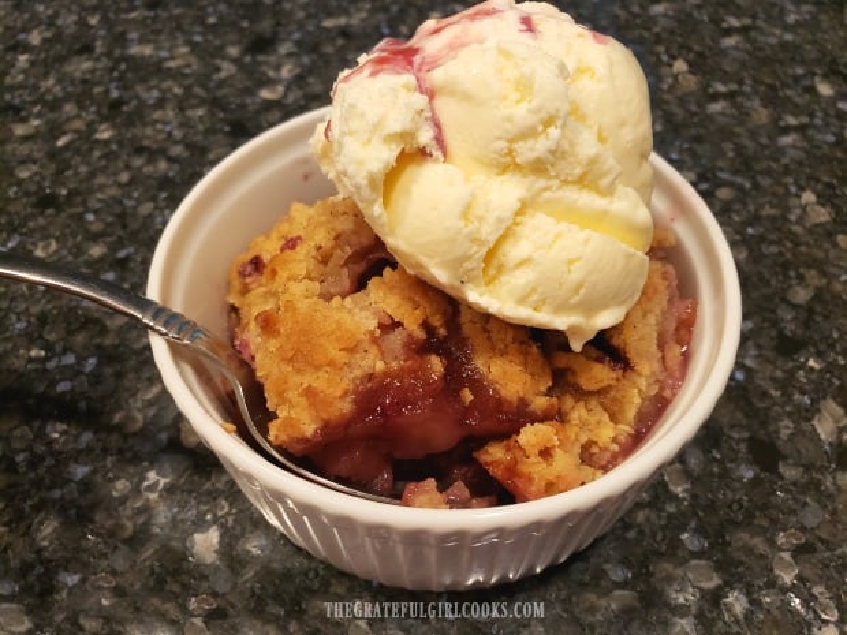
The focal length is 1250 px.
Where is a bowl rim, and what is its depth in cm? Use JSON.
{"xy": [441, 516], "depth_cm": 20.3}
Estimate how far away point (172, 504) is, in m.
0.256
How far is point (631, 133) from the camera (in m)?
0.216
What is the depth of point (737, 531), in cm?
25.1
